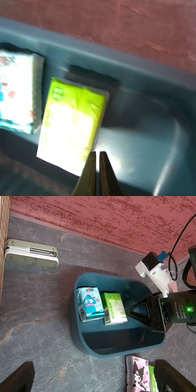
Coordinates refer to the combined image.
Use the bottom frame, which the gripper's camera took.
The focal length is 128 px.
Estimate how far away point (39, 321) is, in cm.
24.9
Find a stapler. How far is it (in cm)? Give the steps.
Location: (31, 253)
Edge pixels: (30, 264), (34, 242)
Apparent span = √((34 − 30)² + (264 − 242)²) = 22 px
Actual span ≈ 4.6 cm
Depth = focal length × actual span ÷ apparent span = 128 × 4.6 ÷ 22 = 26.8 cm
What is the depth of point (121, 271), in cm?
44.4
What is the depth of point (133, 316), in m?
0.31
